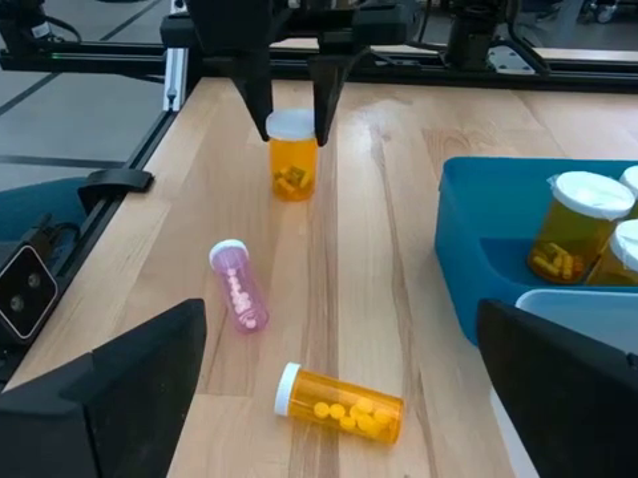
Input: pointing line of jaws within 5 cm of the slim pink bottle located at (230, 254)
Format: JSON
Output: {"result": false}
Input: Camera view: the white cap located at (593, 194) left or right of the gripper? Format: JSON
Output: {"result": "right"}
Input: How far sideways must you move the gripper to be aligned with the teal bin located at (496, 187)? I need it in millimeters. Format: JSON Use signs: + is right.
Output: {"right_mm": 133}
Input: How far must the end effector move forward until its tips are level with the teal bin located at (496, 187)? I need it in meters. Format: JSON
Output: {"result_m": 0.209}
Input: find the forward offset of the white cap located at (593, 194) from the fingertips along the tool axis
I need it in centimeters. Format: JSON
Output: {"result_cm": 16.3}
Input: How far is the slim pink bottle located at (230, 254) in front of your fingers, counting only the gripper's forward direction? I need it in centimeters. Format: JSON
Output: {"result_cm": 17.0}
